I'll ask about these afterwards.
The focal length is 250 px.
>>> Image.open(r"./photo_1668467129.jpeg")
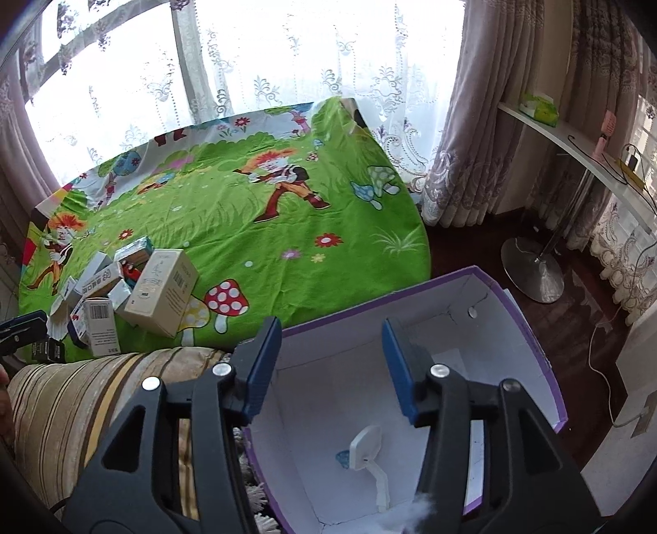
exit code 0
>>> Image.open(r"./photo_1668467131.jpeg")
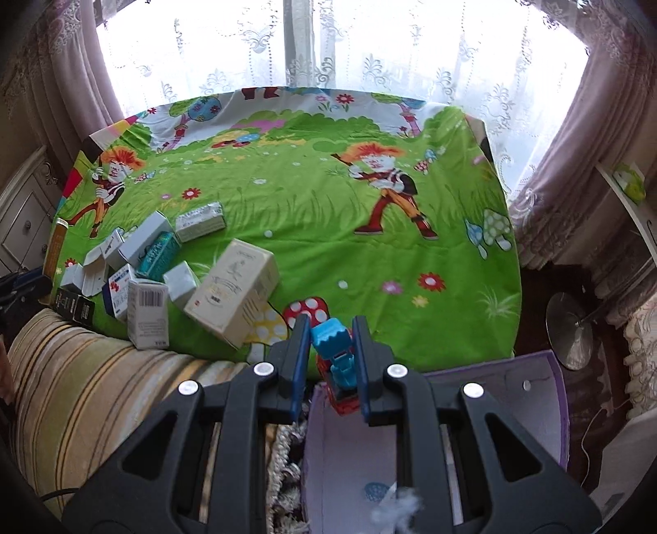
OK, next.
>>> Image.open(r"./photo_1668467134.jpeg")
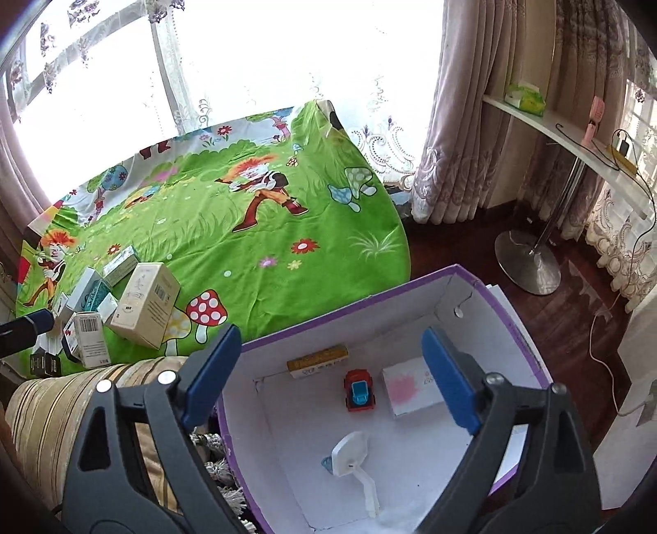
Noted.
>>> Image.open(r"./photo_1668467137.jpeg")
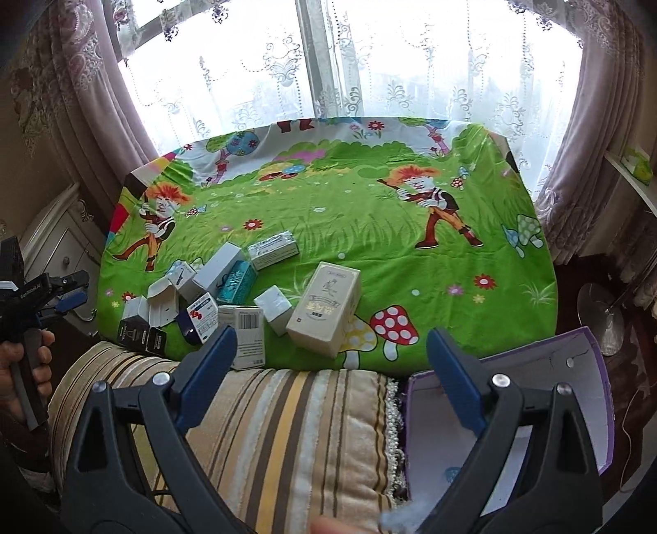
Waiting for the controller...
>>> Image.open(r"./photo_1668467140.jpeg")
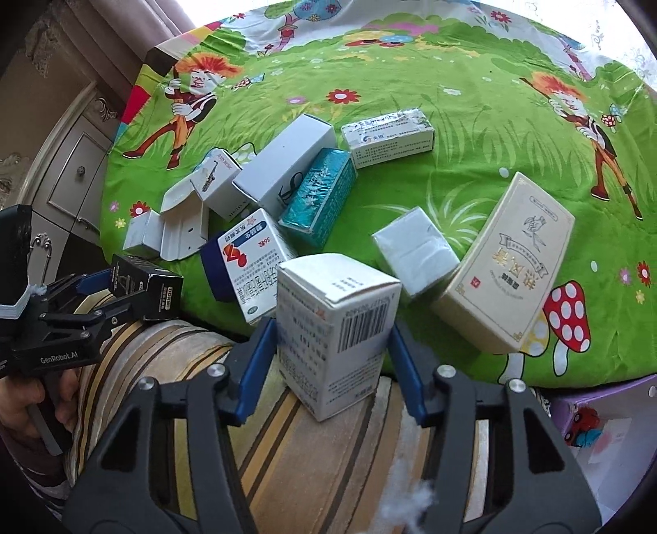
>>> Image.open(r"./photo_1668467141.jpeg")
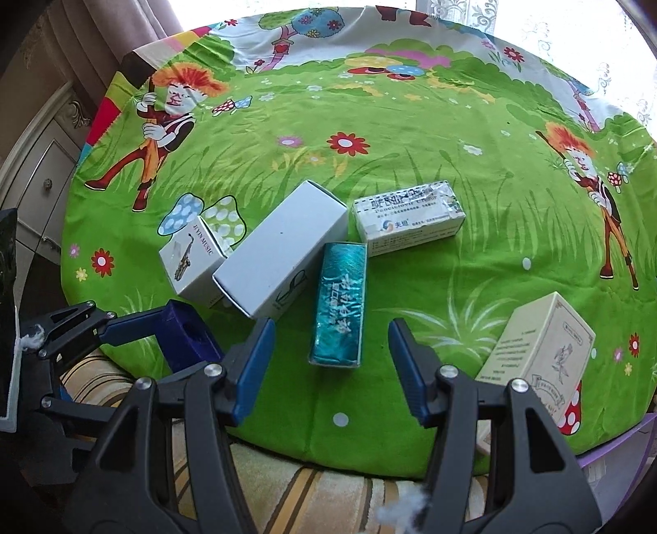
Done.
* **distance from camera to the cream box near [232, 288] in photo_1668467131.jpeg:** 0.222 meters
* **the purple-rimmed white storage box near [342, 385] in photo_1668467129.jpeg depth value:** 0.301 meters
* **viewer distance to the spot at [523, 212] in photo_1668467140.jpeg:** 0.112 meters
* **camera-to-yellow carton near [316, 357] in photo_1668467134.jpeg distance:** 0.300 meters
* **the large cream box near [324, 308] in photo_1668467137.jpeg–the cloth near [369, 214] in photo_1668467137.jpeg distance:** 0.223 meters
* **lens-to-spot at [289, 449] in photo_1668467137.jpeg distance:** 0.146 meters
